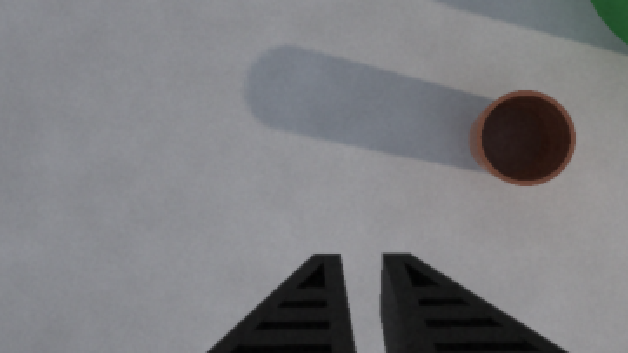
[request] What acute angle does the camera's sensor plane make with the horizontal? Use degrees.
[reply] 7 deg
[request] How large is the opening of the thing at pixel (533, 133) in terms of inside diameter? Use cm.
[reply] 3.0 centimeters
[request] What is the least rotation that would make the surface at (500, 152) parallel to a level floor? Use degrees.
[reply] 0 deg
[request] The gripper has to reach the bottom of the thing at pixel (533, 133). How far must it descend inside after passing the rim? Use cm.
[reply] 4.3 centimeters
